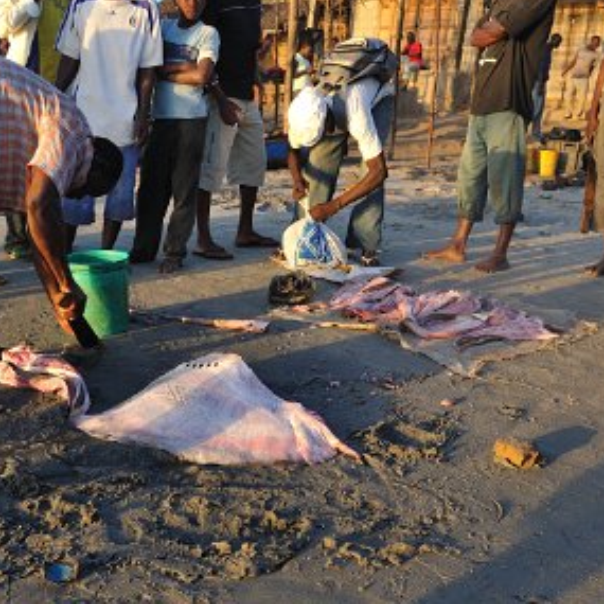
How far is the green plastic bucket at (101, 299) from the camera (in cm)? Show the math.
Edge pixels: (101, 249), (101, 339)
Real span ≈ 40.7 cm
Span in pixels = 339 − 249 = 90 px
Focal length ≈ 790 px
Depth = focal length × real span ÷ span in pixels = 790 × 40.7 ÷ 90 = 357.3 cm
